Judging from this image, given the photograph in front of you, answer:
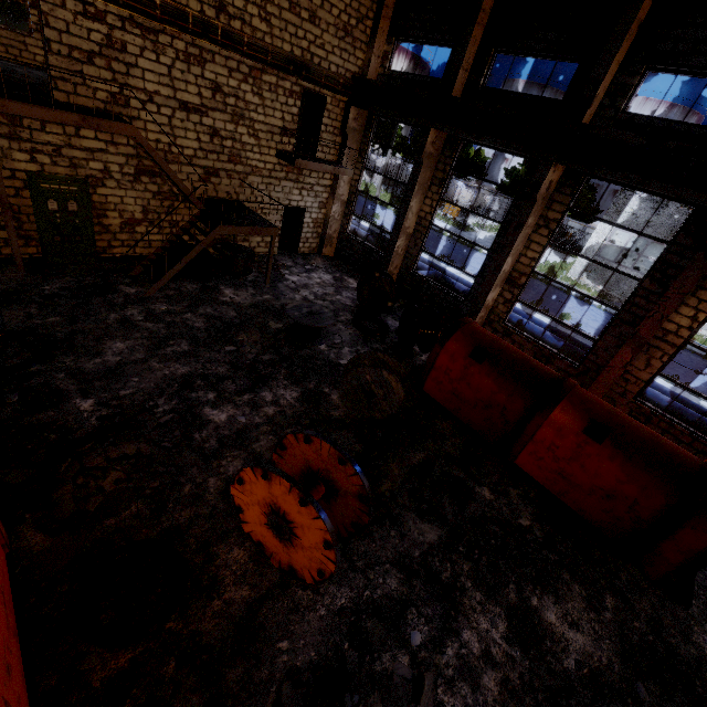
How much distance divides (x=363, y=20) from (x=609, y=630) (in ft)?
63.3

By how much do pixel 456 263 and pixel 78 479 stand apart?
2537cm

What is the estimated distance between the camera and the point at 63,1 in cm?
855

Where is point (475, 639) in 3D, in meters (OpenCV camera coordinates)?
(1.89, 4.41, 5.46)

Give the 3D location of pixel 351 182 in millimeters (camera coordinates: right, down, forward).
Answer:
(-78, -8072, 16719)

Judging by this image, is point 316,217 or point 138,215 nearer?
point 138,215

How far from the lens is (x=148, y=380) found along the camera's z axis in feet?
25.9

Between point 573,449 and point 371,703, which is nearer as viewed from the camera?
point 371,703

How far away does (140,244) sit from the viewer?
12633 mm

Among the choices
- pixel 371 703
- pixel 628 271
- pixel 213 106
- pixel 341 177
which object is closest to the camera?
pixel 371 703

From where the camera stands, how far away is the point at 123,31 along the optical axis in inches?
373

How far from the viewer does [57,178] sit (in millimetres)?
9914

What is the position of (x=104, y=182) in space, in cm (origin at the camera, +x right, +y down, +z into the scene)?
(-774, -530, 1098)

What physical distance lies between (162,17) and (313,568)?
1401 cm

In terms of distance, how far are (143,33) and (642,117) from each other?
44.7ft

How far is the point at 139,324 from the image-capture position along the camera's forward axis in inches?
374

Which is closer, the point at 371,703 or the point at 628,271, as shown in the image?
the point at 371,703

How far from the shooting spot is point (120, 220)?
11.8m

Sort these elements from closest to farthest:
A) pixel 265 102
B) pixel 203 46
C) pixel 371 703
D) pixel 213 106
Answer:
pixel 371 703
pixel 203 46
pixel 213 106
pixel 265 102

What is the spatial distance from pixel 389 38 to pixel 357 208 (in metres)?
19.9

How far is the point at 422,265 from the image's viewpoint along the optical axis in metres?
18.6

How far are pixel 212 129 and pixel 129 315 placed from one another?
7.17 m

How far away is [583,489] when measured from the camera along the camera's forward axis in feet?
25.3
